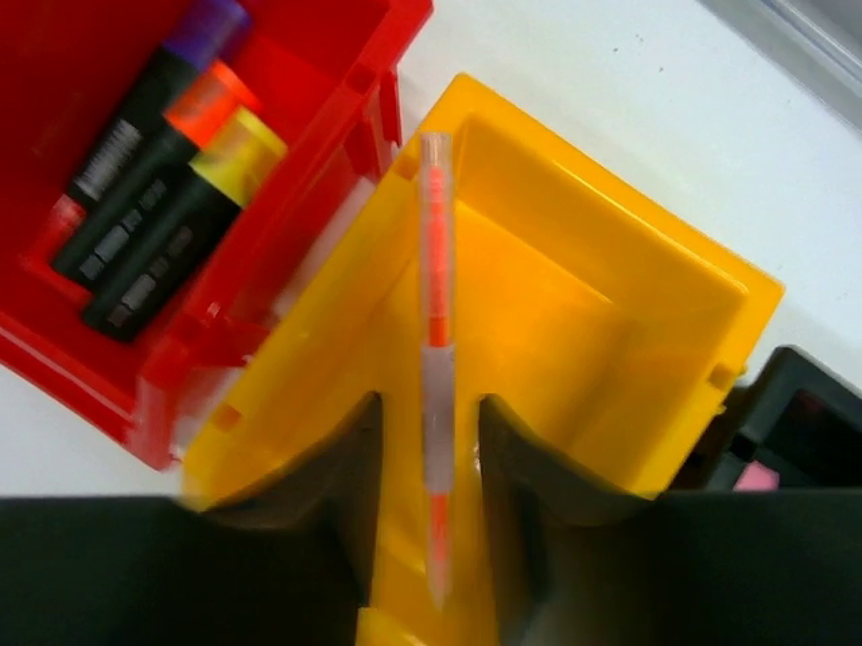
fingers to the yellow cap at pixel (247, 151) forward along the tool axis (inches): 4
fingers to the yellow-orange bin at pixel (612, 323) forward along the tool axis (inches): 3
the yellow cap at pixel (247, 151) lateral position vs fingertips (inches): left 3
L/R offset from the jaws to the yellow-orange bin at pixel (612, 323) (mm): right 78
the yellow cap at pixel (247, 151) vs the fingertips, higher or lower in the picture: higher
